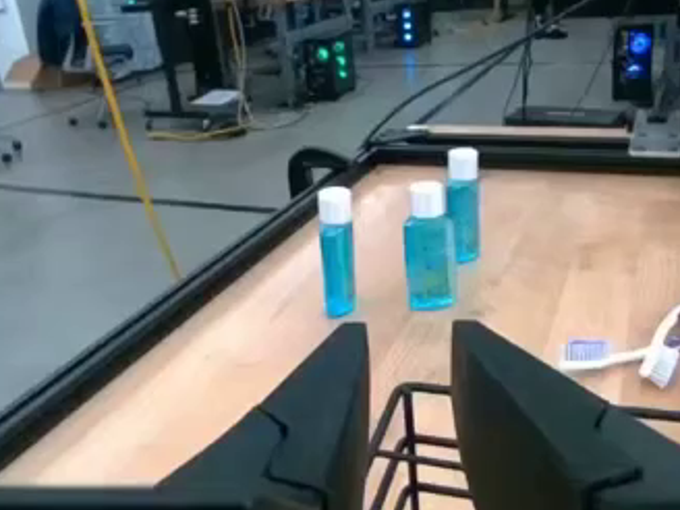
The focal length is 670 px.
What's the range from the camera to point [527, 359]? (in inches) approx. 3.5 in
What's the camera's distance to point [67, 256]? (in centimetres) approx. 286.2 cm
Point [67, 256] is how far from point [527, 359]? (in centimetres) approx. 301.6 cm
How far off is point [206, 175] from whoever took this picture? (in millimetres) approx. 3682 mm
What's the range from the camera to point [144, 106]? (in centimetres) approx. 500.8 cm
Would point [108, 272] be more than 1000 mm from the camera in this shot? yes
